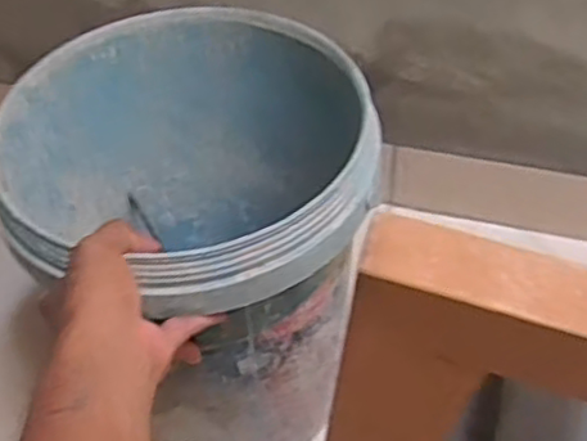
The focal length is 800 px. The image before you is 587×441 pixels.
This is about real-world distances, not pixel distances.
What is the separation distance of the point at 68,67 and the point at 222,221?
0.271 meters

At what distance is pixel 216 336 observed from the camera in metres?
0.624

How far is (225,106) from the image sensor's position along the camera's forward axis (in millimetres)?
799

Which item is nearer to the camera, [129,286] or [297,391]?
[129,286]

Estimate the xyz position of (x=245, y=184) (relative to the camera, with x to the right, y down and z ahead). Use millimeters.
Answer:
(-53, -39, 874)

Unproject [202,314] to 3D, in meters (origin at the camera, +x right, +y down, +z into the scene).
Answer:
(-0.064, 0.066, 0.556)

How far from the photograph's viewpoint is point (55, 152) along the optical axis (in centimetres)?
72.5

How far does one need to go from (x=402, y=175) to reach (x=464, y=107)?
0.139m

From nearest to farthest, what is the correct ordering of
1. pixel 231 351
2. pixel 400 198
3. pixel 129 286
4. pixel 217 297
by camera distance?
pixel 129 286, pixel 217 297, pixel 231 351, pixel 400 198

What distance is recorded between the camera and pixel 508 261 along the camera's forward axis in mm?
353

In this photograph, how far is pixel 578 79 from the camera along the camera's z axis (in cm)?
87.5

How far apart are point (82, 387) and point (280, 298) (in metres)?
0.219

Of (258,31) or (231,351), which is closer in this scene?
(231,351)

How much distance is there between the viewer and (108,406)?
0.417 metres

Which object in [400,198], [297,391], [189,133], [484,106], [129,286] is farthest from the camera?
[400,198]

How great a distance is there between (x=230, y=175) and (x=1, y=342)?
32.1cm

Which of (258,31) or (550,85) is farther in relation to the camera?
(550,85)

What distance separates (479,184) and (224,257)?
0.560 meters

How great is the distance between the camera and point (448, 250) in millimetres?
358

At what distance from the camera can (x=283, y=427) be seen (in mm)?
764

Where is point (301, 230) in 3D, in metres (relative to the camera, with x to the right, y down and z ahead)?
(0.005, 0.007, 0.556)

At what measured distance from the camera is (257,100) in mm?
796

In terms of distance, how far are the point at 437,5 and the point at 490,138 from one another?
172 millimetres
